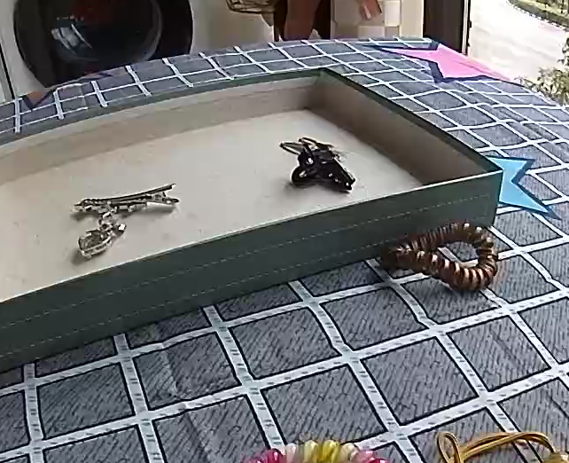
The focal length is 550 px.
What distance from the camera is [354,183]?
12.84 inches

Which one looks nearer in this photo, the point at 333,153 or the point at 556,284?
the point at 556,284

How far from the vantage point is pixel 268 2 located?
141.9cm

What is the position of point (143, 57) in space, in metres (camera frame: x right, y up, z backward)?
(-0.353, 0.479, -1.382)

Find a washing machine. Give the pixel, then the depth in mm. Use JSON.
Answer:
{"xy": [101, 3], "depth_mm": 1306}

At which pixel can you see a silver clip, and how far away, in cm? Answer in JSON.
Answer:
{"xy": [118, 213], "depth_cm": 31.4}

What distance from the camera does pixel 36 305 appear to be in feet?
0.67

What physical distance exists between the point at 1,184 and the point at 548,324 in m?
0.36

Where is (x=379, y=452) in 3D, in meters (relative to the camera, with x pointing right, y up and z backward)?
(0.036, -0.076, -0.181)

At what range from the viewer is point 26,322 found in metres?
0.21

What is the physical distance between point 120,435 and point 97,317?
5.8 centimetres

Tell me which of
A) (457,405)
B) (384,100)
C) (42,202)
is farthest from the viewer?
(384,100)

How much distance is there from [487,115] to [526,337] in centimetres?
28.8

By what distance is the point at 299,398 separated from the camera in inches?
7.93

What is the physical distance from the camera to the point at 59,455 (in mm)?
174

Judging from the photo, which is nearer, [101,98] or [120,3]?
[101,98]

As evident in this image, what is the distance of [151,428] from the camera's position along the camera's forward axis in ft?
0.61

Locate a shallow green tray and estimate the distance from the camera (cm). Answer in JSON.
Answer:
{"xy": [198, 289], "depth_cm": 24.0}

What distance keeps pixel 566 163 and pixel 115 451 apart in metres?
0.38

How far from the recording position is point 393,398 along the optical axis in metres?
0.20
